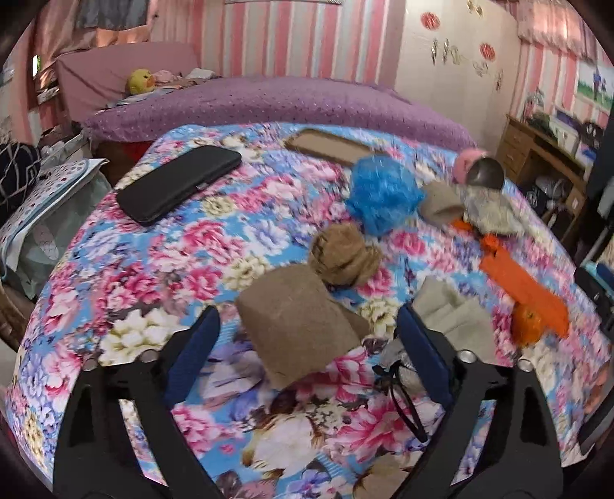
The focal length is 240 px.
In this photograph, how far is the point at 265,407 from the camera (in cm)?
9.3

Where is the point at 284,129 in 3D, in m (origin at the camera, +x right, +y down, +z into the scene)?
(-0.037, -0.193, 0.367)

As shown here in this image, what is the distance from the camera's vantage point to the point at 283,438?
8.6 centimetres

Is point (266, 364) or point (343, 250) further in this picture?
point (343, 250)

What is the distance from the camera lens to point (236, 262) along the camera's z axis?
16.9cm

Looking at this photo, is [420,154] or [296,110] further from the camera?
[296,110]

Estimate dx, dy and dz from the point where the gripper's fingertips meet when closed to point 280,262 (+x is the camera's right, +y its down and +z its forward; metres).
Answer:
(-0.019, -0.022, 0.044)

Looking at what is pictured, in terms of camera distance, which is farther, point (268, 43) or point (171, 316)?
point (268, 43)

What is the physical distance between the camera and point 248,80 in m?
1.491

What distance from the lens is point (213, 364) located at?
11.1 centimetres

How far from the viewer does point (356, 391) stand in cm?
10.5

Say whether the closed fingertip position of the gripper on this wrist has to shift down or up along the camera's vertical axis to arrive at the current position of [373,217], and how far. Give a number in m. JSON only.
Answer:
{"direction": "up", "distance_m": 0.055}

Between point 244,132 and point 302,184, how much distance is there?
0.600 ft

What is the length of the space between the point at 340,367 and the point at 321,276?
0.192 feet

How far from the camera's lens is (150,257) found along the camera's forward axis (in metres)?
0.160

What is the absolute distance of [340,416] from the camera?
93mm

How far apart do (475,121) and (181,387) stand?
9.823 ft

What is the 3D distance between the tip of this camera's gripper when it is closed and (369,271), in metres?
0.045

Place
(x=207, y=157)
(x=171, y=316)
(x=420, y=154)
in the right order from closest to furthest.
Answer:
(x=171, y=316) → (x=207, y=157) → (x=420, y=154)

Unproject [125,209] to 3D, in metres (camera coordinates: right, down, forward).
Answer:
(-0.184, -0.035, 0.188)

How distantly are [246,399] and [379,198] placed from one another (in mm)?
155

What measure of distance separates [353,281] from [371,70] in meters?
2.946

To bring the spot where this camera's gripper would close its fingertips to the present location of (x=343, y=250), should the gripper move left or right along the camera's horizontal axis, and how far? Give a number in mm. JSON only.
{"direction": "right", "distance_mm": 22}

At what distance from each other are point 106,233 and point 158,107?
3.237 feet

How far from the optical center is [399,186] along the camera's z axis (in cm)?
16.8

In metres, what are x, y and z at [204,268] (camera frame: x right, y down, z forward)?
(-0.074, 0.018, 0.161)

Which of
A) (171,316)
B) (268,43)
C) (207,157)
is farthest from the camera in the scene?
(268,43)
